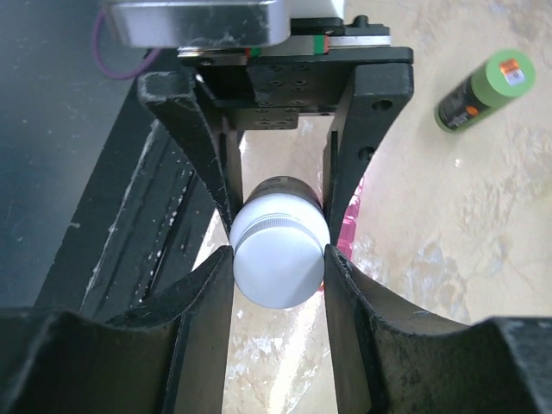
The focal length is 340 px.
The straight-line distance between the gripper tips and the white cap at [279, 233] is 0.6 inches.
